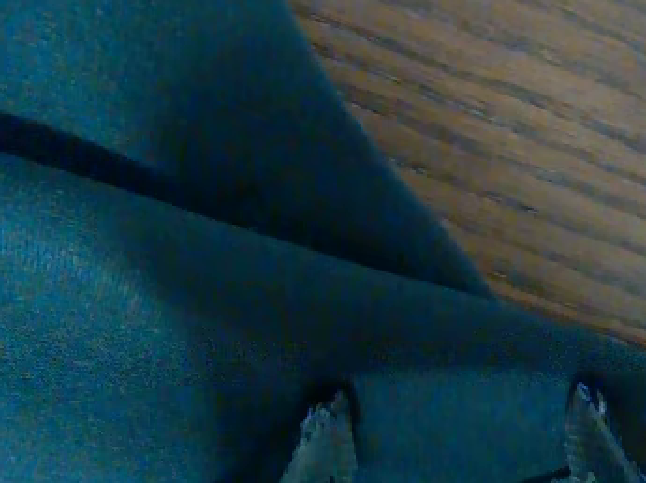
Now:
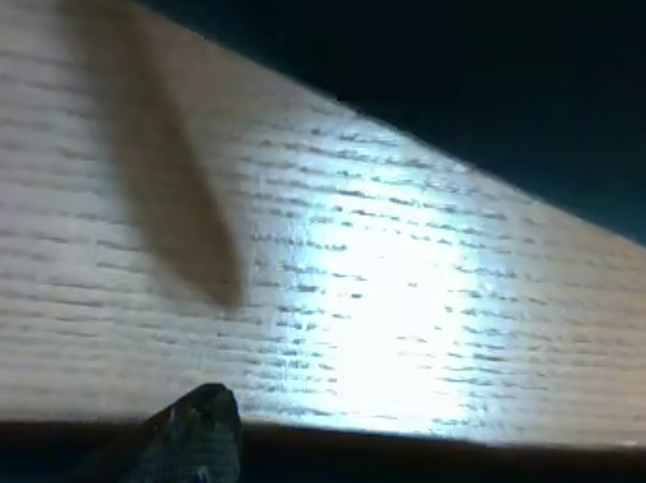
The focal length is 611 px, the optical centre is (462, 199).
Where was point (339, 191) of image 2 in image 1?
out of view
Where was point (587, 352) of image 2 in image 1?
out of view
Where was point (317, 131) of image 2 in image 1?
out of view
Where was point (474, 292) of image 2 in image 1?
out of view
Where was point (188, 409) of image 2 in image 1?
on the gripper
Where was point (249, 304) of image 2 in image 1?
out of view
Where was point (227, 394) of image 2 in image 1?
on the gripper
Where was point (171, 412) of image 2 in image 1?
on the gripper
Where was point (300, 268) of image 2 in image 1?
out of view
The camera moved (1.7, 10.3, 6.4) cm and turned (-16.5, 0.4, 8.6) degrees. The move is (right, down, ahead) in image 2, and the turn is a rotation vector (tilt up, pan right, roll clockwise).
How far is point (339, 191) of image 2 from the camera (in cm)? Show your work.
Same point in image 1: out of view, so can't triangulate
Depth by eye ≈ 9.9 cm
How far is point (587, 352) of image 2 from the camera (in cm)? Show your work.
Same point in image 1: out of view, so can't triangulate
Depth by eye ≈ 12.5 cm
